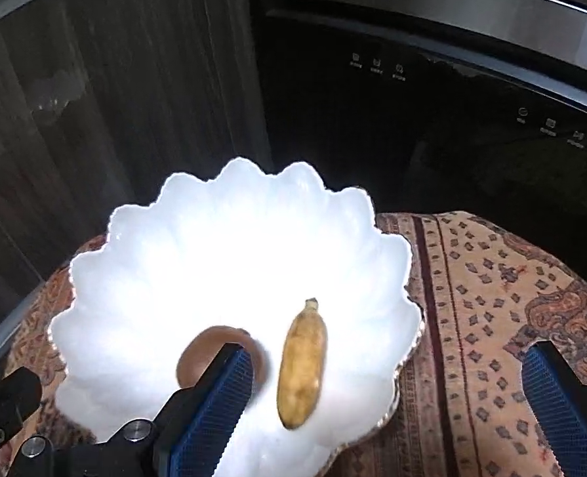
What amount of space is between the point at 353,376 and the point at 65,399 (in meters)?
0.213

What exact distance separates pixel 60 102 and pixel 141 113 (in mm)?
120

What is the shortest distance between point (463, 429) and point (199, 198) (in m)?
0.296

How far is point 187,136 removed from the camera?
1.848 feet

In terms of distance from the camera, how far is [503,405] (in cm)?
25.2

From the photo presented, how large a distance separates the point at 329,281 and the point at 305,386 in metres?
0.095

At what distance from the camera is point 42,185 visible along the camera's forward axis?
1.385 feet

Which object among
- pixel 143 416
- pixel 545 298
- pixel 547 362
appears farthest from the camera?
pixel 545 298

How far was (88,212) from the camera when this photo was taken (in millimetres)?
492

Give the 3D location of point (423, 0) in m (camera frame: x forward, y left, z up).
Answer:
(0.307, -0.106, 0.216)

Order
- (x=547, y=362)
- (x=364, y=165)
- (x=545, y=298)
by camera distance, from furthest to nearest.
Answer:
(x=364, y=165)
(x=545, y=298)
(x=547, y=362)

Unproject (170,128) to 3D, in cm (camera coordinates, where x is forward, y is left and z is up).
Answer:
(53.4, 17.7, 14.8)

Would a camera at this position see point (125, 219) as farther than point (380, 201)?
No

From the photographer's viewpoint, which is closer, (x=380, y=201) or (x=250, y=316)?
(x=250, y=316)

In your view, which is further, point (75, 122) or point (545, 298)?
point (75, 122)

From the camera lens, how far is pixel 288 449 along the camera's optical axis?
24.6cm

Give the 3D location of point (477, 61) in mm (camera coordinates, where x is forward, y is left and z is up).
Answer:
(313, -158, 162)

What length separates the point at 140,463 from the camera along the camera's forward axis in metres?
0.069

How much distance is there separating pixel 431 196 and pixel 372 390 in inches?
11.65

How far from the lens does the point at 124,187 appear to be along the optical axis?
520mm

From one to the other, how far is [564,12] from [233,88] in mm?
461

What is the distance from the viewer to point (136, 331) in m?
0.324

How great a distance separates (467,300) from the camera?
316 mm
